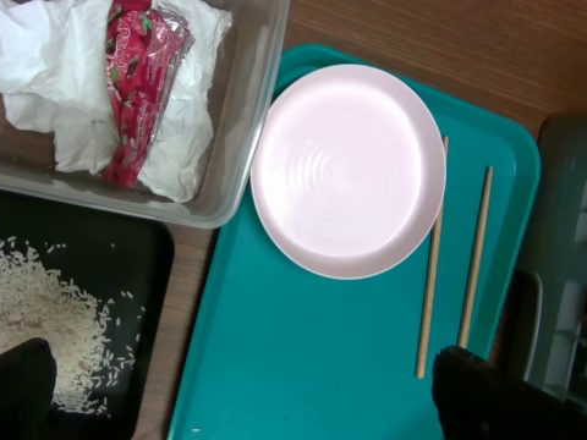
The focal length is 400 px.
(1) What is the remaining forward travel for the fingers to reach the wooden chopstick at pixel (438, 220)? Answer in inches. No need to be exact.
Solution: 11 inches
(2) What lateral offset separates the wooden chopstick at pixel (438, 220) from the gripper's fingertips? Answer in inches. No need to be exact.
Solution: Right: 7 inches
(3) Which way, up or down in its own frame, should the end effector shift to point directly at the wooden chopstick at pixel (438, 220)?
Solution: Down
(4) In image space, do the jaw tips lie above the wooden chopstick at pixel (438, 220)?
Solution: No
